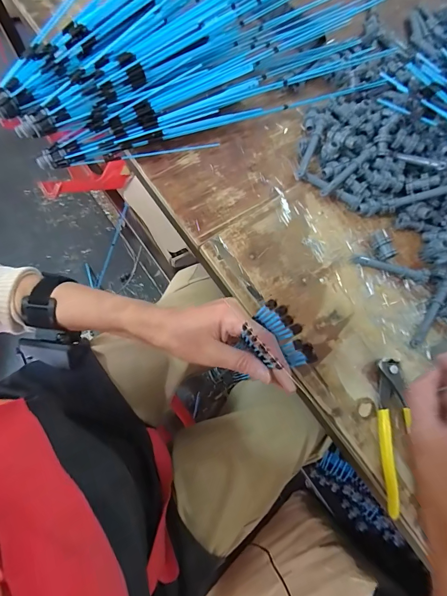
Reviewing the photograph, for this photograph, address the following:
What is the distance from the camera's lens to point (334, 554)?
2.659 feet

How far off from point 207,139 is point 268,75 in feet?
0.48

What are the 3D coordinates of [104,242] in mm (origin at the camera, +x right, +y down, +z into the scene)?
(-472, -218, 1286)

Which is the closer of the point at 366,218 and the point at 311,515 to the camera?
the point at 366,218

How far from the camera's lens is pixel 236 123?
0.47 metres

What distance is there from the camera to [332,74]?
1.665 feet

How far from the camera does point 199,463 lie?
459 millimetres

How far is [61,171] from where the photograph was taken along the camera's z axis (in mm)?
1352

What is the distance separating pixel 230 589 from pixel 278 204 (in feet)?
3.25

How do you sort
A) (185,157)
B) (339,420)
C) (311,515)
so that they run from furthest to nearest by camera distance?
(311,515) → (185,157) → (339,420)

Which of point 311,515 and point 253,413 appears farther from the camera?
point 311,515

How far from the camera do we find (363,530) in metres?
0.86

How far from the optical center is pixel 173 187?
1.433 feet

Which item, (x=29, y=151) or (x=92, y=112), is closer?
(x=92, y=112)

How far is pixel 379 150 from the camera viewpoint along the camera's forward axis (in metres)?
0.45

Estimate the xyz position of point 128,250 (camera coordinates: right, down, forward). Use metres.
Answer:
(-0.373, -0.184, 1.272)

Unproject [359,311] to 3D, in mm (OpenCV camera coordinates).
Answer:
(173, 18, 414)

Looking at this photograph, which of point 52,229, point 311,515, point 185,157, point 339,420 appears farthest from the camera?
point 52,229

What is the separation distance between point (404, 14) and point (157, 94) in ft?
1.67

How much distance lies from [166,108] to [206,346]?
32.3 cm

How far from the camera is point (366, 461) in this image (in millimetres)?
370

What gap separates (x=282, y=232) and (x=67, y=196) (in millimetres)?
1157

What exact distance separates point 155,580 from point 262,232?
440 millimetres
